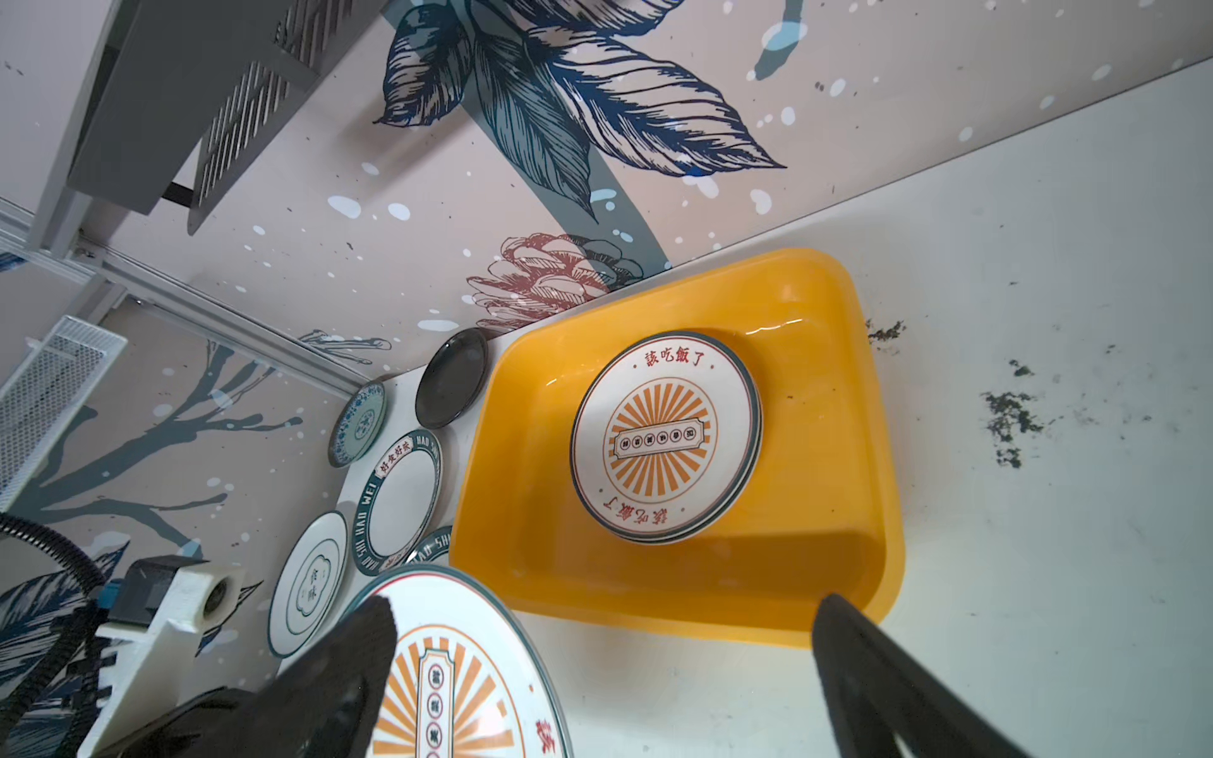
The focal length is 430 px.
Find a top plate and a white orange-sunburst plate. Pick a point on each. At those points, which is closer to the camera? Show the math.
Top plate: pixel (356, 430), depth ≈ 74.1 cm
White orange-sunburst plate: pixel (667, 427), depth ≈ 37.6 cm
Comparison: 37.6 < 74.1
Closer: white orange-sunburst plate
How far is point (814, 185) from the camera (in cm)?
40.7
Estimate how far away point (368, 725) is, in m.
0.084
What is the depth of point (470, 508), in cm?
40.7
